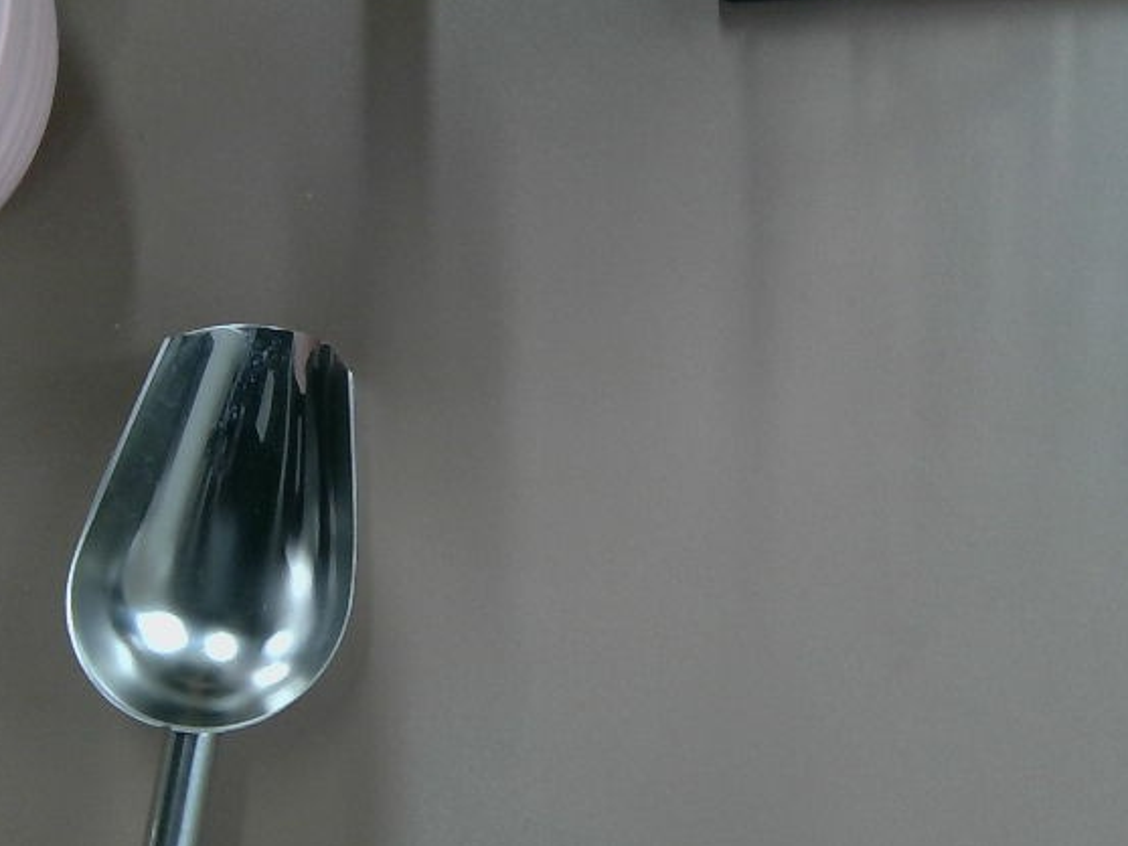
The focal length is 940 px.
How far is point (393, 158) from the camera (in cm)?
36.0
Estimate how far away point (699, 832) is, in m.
0.378
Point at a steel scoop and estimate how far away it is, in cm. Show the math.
Location: (211, 571)
Edge pixels: (68, 590), (313, 679)
Size in the image = sqrt((313 - 68)^2 + (679 - 590)^2) = 261 px
Actual size: about 9.0 cm
Distance = focal length * actual size / size in the image = 940 * 9.0 / 261 = 32.4 cm
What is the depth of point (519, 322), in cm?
36.5
